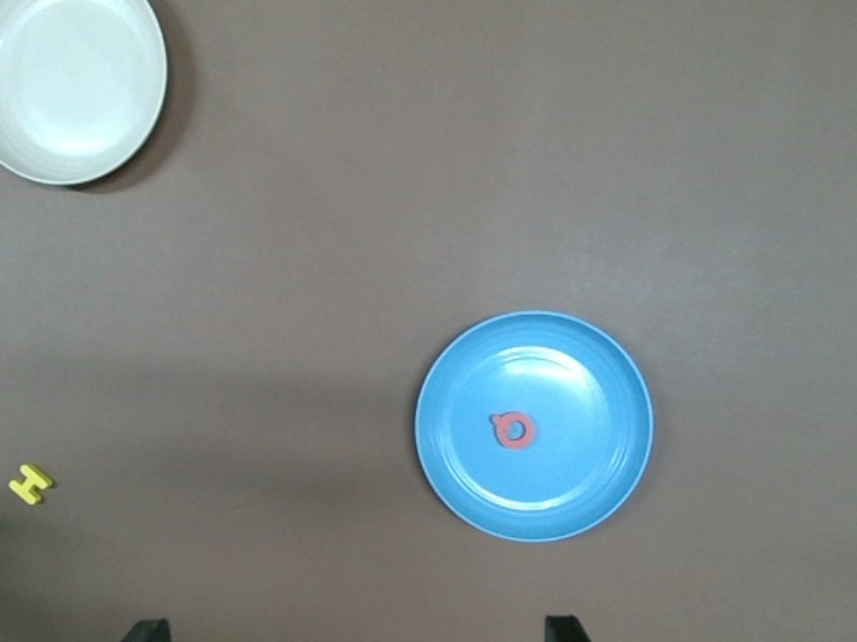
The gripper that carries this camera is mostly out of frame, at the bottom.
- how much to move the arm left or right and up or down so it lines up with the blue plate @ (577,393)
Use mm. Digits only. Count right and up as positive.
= [166, 17]
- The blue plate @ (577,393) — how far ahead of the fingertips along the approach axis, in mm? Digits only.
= 385
